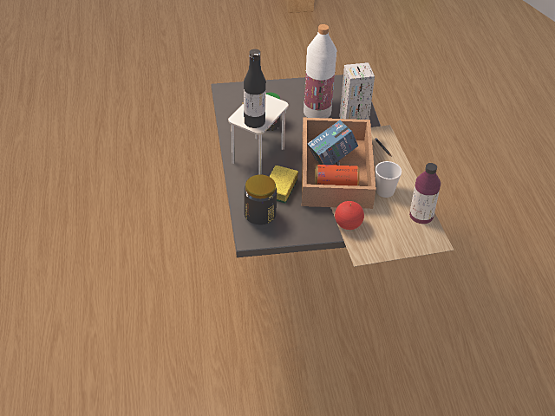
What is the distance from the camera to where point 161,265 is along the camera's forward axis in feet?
11.188

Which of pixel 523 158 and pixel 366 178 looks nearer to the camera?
pixel 366 178

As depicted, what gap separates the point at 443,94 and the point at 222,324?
1809 millimetres

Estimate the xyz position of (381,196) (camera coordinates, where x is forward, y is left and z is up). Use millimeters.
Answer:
(2382, -294, 33)

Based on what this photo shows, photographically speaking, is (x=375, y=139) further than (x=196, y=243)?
No

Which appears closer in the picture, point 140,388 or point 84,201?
point 140,388

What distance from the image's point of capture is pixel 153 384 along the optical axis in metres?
3.014

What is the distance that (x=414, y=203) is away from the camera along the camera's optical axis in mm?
2276

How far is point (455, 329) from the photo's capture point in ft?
10.553

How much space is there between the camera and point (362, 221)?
226.6cm

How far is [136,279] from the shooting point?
11.009 ft

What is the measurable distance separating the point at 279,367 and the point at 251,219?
3.188 ft

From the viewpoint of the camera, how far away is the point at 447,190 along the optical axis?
376.3 cm

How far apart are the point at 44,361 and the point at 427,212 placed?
5.205ft

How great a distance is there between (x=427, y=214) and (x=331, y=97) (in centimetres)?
52.6

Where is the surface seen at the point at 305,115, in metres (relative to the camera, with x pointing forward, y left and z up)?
(2.633, -0.088, 0.290)

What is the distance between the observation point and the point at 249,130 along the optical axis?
232.3 cm

